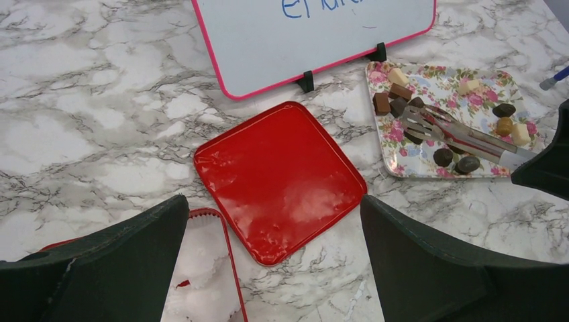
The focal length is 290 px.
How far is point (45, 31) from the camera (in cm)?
43.8
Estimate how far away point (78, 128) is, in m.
0.385
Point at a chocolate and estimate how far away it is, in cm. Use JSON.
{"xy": [504, 110], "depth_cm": 49.9}
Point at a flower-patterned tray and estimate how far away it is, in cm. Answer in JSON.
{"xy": [435, 80], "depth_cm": 52.0}
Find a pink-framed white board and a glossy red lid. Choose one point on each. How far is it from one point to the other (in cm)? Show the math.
Pink-framed white board: pixel (275, 39), depth ≈ 40.8 cm
Glossy red lid: pixel (285, 184), depth ≈ 39.5 cm
Difference across the image ≈ 20.3 cm
Depth difference = 40.8 − 39.5 = 1.3 cm
Distance = √(difference across the image² + depth difference²) = √(20.3² + 1.3²) = 20.3 cm
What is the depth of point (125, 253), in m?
0.090
